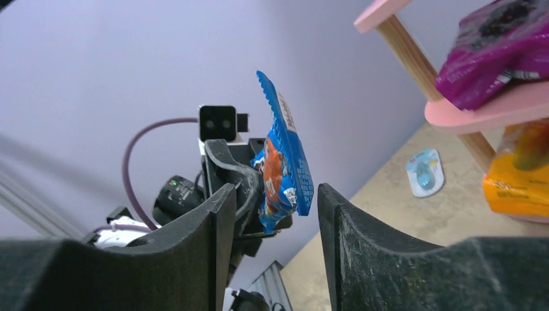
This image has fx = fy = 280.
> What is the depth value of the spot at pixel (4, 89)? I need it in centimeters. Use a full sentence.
The spot at pixel (4, 89) has a depth from the camera of 65.1 cm.
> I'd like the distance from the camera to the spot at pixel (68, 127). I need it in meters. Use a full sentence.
The estimated depth of the spot at pixel (68, 127) from the camera is 0.683 m.
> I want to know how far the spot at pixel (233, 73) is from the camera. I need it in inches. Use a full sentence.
Measured from the camera, the spot at pixel (233, 73) is 28.1 in away.
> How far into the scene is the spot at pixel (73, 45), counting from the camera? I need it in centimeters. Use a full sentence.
Measured from the camera, the spot at pixel (73, 45) is 65.7 cm away.
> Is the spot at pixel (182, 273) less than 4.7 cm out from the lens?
no
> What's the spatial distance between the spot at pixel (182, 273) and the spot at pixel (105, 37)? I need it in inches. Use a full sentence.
The vector from the spot at pixel (182, 273) to the spot at pixel (105, 37) has a length of 30.9 in.
